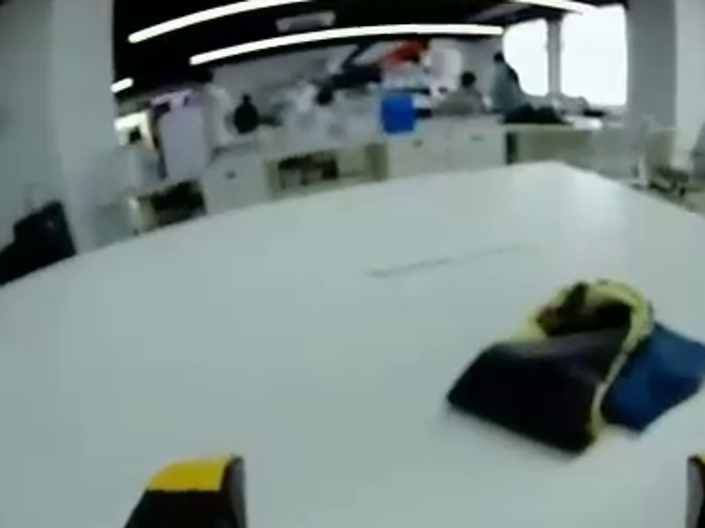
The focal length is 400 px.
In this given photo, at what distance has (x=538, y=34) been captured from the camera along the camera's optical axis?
16.869ft

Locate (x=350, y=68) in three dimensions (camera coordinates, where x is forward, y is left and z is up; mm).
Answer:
(5679, 187, 2985)

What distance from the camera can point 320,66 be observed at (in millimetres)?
5972

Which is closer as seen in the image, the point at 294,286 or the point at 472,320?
the point at 472,320

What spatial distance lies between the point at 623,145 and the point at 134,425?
9.305 feet

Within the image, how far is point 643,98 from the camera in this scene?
10.835ft

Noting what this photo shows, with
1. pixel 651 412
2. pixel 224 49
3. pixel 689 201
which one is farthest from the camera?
pixel 224 49

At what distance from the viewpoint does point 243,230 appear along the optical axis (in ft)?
3.12

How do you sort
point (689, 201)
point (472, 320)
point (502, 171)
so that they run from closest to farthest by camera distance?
point (472, 320)
point (502, 171)
point (689, 201)

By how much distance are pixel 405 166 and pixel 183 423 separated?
2.23m

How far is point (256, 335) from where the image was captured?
1.639 feet

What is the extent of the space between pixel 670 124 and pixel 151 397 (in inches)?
180.40

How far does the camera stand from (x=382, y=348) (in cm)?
42.7

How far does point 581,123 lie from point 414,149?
1478 mm

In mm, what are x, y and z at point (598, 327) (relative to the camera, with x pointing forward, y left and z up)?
(331, -236, -61)

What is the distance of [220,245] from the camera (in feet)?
2.88

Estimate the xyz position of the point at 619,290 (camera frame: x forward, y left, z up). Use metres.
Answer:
(0.335, -0.264, -0.023)

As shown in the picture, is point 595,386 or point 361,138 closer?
point 595,386

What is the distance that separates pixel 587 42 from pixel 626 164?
361.0cm

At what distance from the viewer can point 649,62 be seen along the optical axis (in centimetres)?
306.4

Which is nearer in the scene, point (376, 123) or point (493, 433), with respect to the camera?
point (493, 433)

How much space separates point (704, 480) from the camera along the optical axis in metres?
0.06

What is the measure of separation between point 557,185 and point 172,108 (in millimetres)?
4792
